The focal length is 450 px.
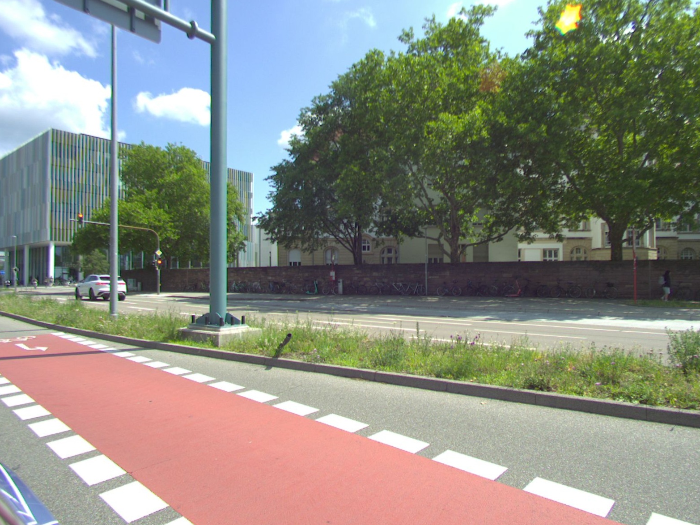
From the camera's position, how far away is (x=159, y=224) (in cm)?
4303

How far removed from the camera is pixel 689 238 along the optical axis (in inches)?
2174

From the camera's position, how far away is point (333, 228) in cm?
4062

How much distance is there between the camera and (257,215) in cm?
3360

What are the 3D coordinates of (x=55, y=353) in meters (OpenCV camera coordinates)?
(-5.41, 1.63, 8.42)

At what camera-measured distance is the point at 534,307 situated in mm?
20117

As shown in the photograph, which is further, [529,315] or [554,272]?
[554,272]

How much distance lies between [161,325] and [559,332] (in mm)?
10303

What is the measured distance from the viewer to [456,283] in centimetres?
2943

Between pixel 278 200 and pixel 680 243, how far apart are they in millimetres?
52345

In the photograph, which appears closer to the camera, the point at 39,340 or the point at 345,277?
the point at 39,340

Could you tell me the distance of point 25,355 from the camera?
843 centimetres

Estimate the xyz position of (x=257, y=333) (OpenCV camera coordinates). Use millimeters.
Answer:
(-1767, 1331, 8623)

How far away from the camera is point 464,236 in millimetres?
34445

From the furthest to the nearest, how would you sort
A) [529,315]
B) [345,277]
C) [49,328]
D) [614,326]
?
[345,277] > [529,315] > [614,326] > [49,328]

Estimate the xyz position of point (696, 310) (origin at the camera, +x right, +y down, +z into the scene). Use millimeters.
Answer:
(13557, 1813, 16963)

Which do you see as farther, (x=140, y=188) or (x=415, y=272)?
(x=140, y=188)

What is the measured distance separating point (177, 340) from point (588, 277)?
2436 centimetres

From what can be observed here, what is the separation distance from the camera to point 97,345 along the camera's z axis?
9.27m

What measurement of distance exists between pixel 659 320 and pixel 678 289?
1129 centimetres

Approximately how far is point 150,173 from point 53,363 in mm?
46506

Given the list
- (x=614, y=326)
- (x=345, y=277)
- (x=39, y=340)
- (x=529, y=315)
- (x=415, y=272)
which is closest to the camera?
(x=39, y=340)

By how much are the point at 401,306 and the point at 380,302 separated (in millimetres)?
2238
